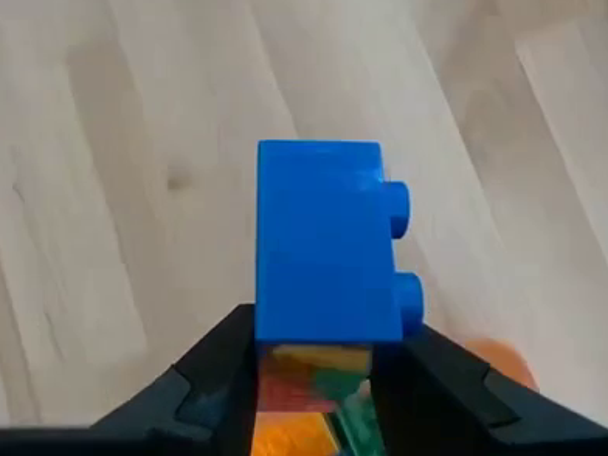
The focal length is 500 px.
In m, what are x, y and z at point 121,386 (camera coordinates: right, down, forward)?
(-0.124, 0.108, 0.333)

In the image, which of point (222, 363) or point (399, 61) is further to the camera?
point (399, 61)

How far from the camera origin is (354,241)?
72mm

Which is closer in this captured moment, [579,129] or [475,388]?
[475,388]

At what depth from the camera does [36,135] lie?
0.359 meters

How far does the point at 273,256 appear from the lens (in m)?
0.070

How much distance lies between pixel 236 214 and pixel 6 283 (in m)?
0.180

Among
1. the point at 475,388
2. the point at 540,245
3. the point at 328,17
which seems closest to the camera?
the point at 475,388

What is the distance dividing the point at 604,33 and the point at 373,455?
0.274 meters

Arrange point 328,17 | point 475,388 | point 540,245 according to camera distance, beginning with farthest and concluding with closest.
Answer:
point 328,17 → point 540,245 → point 475,388

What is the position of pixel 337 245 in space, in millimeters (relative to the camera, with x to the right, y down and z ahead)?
(5, 3, 72)

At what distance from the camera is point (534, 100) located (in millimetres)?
312

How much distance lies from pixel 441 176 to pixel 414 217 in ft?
0.098

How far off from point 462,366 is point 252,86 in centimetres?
29.2

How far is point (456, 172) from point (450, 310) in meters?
0.083

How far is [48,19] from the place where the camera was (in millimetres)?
366

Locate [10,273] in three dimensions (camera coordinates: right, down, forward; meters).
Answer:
(-0.214, 0.033, 0.352)

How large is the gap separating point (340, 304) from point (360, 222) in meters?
0.013

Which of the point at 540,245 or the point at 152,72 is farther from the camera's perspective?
the point at 152,72

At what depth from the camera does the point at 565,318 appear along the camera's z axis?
0.299 meters

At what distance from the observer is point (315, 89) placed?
33.2 cm

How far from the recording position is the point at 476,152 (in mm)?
314

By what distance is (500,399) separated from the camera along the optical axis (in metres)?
0.067
